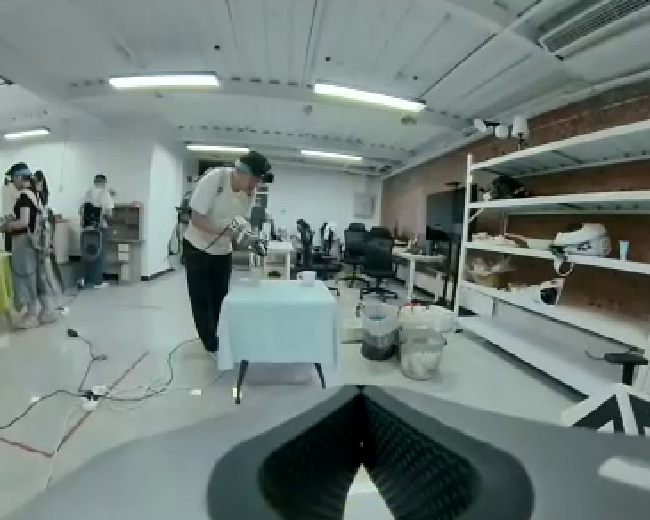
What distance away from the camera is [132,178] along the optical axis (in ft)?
13.370

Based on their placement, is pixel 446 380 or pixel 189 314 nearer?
pixel 446 380

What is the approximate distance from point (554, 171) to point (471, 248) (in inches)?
48.89

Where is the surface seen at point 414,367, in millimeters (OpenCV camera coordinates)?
(651, 816, 1866)

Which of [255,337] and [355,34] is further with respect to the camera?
[355,34]

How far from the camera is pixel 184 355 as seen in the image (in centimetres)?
207.4

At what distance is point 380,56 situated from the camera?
235.2 cm

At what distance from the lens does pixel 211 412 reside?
1428 mm

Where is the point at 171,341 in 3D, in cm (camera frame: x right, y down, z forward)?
(-141.3, 73.7, 230.5)

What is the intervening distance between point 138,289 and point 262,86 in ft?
11.245

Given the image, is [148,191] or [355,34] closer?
[355,34]

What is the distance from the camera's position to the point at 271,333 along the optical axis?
1.469 m

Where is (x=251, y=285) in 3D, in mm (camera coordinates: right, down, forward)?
(-485, 171, 1778)

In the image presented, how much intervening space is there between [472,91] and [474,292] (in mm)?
2740

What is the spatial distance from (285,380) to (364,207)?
14.824 feet

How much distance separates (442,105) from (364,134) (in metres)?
1.772

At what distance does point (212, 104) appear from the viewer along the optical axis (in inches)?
148.20

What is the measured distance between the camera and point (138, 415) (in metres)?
1.287

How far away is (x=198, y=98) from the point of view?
3.580 meters

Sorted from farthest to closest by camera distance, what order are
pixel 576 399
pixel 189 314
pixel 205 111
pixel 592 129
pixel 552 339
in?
pixel 205 111 > pixel 189 314 > pixel 552 339 > pixel 592 129 > pixel 576 399

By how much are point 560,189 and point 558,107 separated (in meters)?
0.925

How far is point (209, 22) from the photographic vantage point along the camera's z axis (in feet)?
6.384

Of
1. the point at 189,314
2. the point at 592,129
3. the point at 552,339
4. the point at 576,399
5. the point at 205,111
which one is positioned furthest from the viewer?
the point at 205,111
